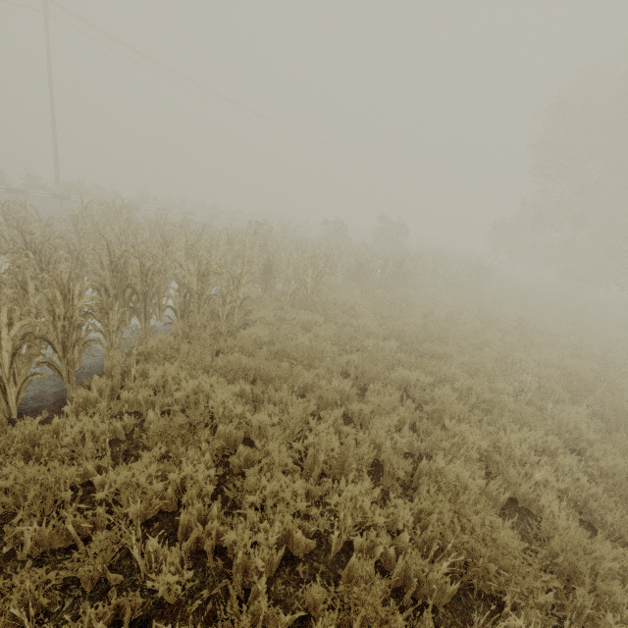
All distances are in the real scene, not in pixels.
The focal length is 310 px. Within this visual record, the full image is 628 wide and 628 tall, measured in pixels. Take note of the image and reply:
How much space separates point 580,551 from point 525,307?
1408 centimetres

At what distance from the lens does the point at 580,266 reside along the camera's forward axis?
75.9 ft

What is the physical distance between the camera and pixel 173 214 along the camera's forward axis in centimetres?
2539

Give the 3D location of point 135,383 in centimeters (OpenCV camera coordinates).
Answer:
(-267, 104, 471)

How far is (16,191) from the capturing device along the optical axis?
17.8 meters

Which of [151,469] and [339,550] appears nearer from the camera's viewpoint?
[151,469]

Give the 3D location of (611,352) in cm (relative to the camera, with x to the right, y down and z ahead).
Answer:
(1009, 131, 1064)

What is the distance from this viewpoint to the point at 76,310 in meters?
4.49

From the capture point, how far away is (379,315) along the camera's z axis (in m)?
9.87

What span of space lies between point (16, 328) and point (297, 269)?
7857mm

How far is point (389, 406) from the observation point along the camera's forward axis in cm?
513

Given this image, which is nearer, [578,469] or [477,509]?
[477,509]

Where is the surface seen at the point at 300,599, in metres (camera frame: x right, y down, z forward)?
(-0.11, 2.47, 2.72)

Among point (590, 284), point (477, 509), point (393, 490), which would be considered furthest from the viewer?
point (590, 284)

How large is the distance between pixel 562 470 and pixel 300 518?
13.0ft

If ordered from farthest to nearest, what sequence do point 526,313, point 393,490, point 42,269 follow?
point 526,313, point 42,269, point 393,490

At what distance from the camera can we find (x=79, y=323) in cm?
498

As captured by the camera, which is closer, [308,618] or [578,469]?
[308,618]

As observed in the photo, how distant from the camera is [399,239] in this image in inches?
945

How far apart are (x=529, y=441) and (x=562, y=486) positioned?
64cm

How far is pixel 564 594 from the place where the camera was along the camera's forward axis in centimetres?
312
